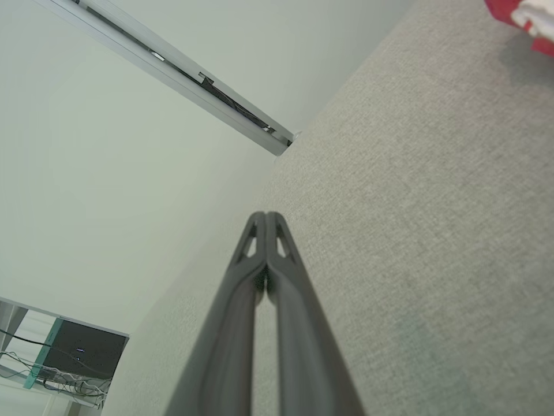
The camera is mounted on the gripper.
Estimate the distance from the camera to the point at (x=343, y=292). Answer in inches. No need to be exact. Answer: 7 inches
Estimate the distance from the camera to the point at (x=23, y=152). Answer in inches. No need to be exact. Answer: 25 inches
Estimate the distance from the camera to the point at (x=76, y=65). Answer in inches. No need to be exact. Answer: 22 inches
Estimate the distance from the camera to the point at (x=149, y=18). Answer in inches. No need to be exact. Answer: 21 inches
